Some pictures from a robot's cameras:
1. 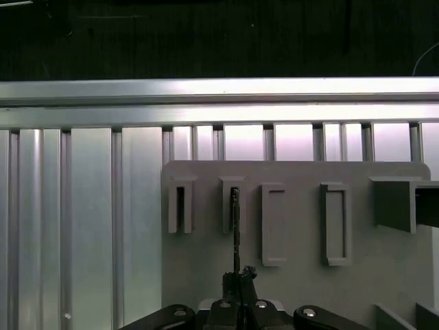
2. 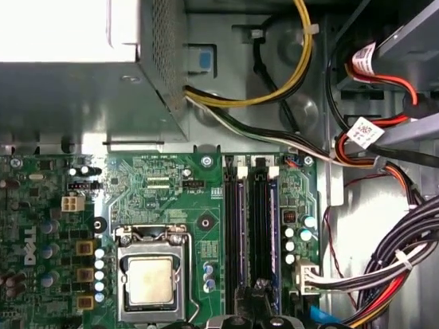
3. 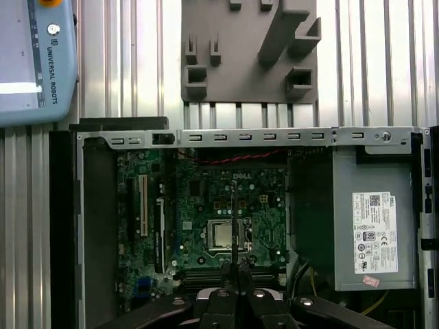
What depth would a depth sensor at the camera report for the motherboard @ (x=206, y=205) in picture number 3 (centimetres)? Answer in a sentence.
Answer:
In camera coordinates, the motherboard @ (x=206, y=205) in picture number 3 has a depth of 39.7 centimetres.
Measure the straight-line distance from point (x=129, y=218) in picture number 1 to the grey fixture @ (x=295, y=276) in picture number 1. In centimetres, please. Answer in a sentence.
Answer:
Between point (x=129, y=218) in picture number 1 and the grey fixture @ (x=295, y=276) in picture number 1, the distance is 13.3 centimetres.
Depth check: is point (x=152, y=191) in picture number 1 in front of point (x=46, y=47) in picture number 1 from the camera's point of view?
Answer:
yes
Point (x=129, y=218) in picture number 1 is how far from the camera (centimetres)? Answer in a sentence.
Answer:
The range from the camera to point (x=129, y=218) in picture number 1 is 20.7 centimetres.
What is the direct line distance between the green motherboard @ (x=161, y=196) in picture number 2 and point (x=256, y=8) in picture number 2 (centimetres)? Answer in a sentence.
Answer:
Taking depth into account, the green motherboard @ (x=161, y=196) in picture number 2 and point (x=256, y=8) in picture number 2 are 15.4 centimetres apart.
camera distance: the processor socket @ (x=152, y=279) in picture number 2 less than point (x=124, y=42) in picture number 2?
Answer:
no
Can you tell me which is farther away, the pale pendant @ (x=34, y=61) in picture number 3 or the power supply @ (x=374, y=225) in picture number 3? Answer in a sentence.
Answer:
Of the pair the pale pendant @ (x=34, y=61) in picture number 3 and the power supply @ (x=374, y=225) in picture number 3, the one farther out is the pale pendant.
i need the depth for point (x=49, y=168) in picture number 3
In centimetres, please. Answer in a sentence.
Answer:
The distance from the camera to point (x=49, y=168) in picture number 3 is 23.6 centimetres.
